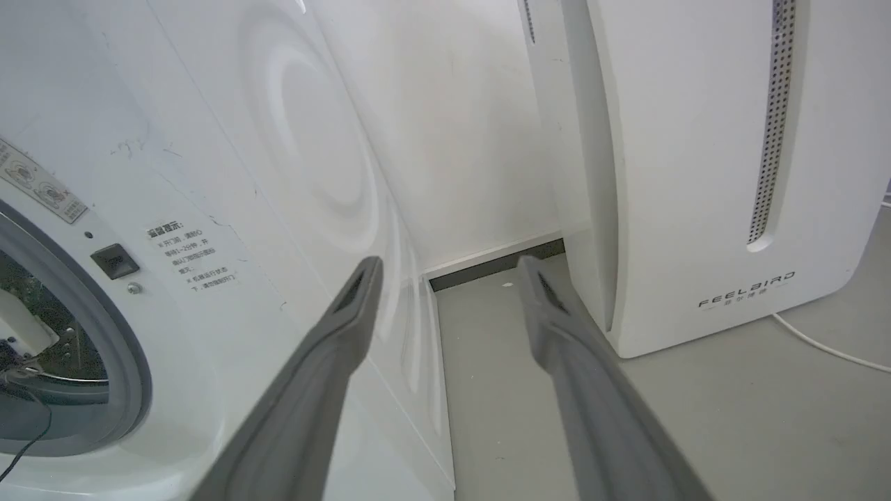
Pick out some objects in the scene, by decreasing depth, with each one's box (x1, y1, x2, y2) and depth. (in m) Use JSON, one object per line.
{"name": "white air purifier", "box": [519, 0, 891, 358], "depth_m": 0.365}
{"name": "white washing machine", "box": [0, 0, 455, 500], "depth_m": 0.183}

